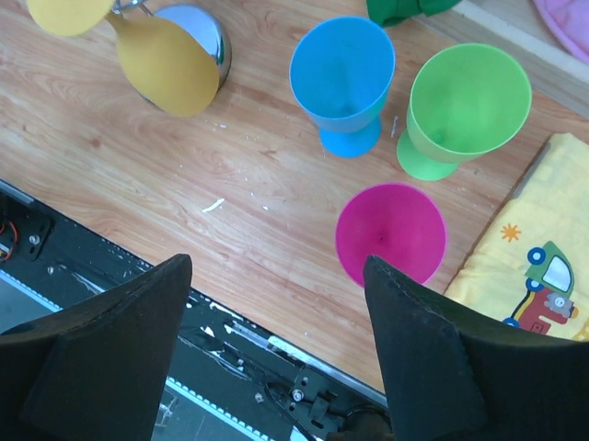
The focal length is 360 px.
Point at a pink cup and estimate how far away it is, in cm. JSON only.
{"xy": [391, 220], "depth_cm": 33.2}
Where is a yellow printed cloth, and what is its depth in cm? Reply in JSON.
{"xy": [525, 276], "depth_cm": 38.0}
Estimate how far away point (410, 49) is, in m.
0.432
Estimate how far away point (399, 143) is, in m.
0.427
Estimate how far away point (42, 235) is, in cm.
51.9
